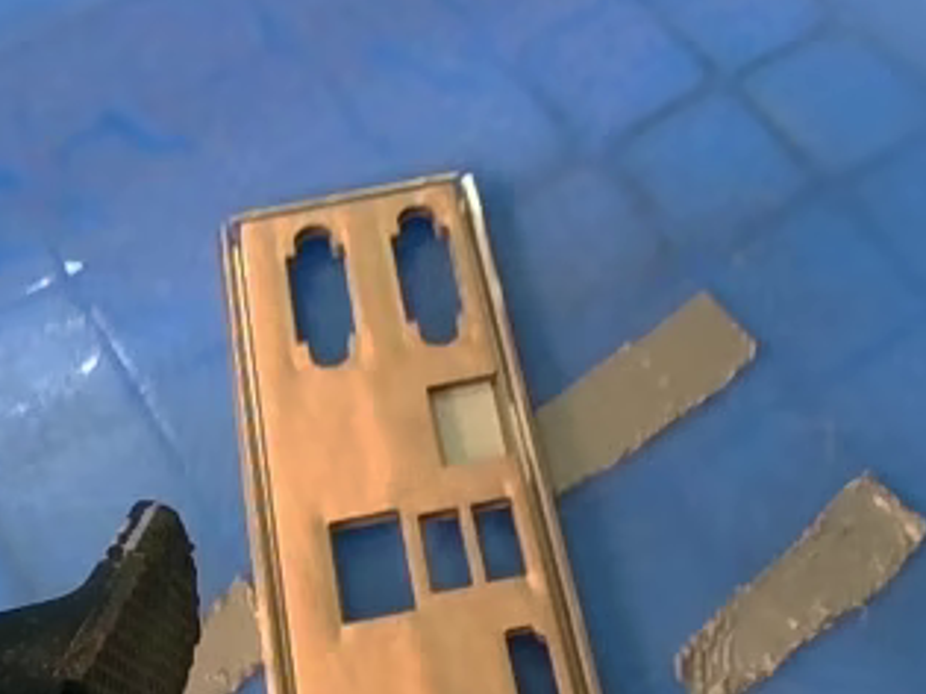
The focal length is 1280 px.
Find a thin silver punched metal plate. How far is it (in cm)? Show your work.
Location: (445, 642)
Edges: (267, 675), (578, 613)
Span in pixels = √((578 − 267)² + (675 − 613)²) = 317 px
True span ≈ 5.3 cm
Distance from the camera = focal length × true span ÷ span in pixels = 1280 × 5.3 ÷ 317 = 21.4 cm
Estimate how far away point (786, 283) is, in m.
0.248
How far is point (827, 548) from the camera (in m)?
0.226
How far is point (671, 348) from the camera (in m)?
0.244
